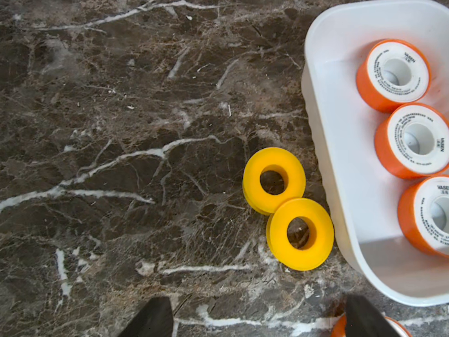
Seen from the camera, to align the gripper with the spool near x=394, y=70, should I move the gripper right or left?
right
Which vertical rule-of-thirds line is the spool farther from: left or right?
left
